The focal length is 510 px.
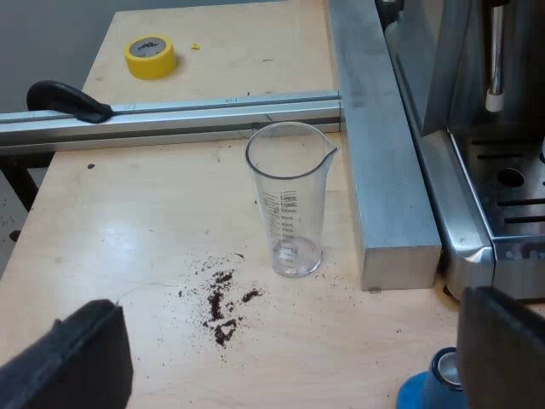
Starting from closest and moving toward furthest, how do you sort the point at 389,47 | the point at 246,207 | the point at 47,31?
the point at 246,207
the point at 389,47
the point at 47,31

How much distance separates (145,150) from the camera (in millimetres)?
510

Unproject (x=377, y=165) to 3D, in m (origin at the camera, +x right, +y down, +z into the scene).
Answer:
(0.076, -0.040, 0.400)

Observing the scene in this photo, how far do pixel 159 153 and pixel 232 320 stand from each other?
0.207 metres

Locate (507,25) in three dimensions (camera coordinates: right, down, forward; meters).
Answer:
(0.153, -0.129, 0.349)

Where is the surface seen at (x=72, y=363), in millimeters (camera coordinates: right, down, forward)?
(-37, 26, 93)

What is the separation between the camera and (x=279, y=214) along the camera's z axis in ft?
1.109

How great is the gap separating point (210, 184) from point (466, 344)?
1.235ft

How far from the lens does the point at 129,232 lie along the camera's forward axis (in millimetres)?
440

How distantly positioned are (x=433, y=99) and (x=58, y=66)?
736 millimetres

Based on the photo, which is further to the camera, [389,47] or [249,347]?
[389,47]

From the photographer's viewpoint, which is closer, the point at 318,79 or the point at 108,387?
the point at 108,387

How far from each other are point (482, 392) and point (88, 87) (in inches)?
22.81

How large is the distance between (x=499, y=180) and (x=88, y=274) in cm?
32.1

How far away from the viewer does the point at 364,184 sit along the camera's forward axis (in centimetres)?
38.8

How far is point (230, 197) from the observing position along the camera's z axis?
459 mm

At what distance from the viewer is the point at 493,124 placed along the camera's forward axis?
0.407m

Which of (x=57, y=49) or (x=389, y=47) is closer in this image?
(x=389, y=47)

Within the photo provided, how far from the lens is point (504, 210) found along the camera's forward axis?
0.353m

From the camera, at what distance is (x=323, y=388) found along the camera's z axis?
335 millimetres

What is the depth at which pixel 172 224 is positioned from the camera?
0.442 meters

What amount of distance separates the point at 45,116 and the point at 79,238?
0.148 m

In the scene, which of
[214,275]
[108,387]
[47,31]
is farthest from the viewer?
[47,31]
